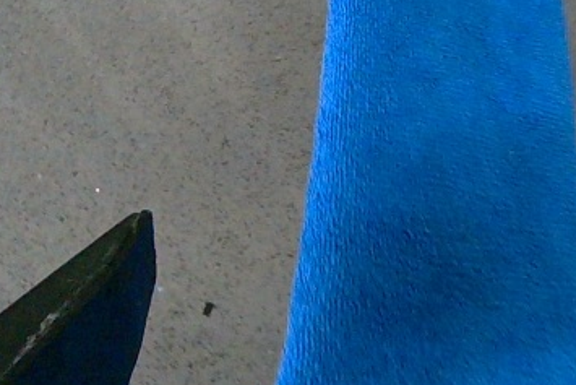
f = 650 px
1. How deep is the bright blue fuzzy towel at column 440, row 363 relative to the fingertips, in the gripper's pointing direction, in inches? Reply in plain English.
In the gripper's forward direction, the gap from the tips to the bright blue fuzzy towel at column 440, row 363 measures 2.1 inches.
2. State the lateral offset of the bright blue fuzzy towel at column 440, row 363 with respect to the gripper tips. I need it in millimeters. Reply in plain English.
The lateral offset of the bright blue fuzzy towel at column 440, row 363 from the gripper fingertips is 18 millimeters to the right.
